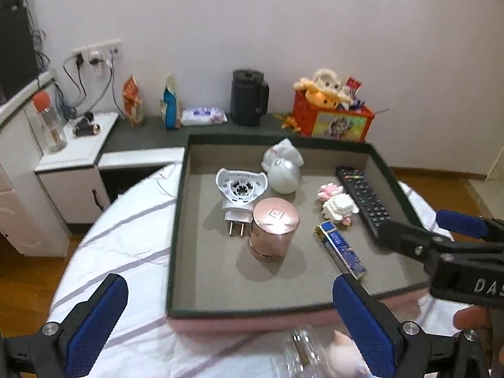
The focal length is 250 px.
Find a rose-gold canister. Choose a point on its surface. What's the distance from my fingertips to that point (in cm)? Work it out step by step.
Where the fingertips would meet: at (227, 268), depth: about 13.1 cm
Rose-gold canister: at (275, 216), depth: about 23.4 cm
Forward = object depth - fingertip depth = 23.4 - 13.1 = 10.3 cm
Right of the fingertips: about 4.5 cm
Down from the fingertips: about -2.3 cm
Straight-line distance = sqrt(forward^2 + right^2 + down^2) = sqrt(10.3^2 + 4.5^2 + (-2.3)^2) = 11.5 cm
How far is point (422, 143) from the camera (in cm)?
134.2
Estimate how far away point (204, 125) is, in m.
1.029
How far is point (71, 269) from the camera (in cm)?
24.1
